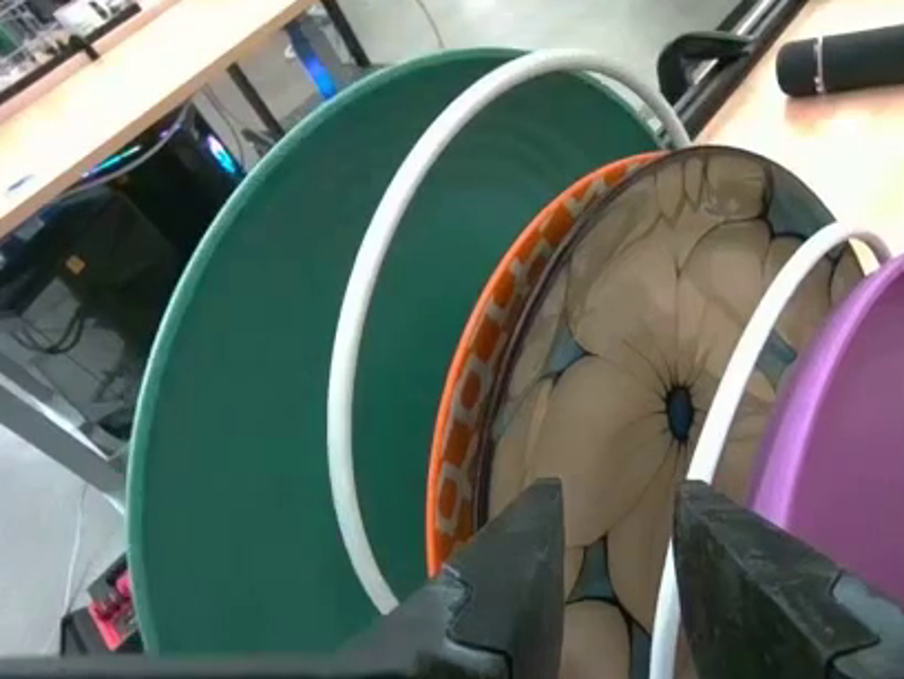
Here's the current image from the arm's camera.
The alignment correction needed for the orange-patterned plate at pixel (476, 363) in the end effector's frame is 0.03 m to the left and 0.00 m up.
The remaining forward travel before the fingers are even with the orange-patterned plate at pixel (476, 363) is 0.07 m.
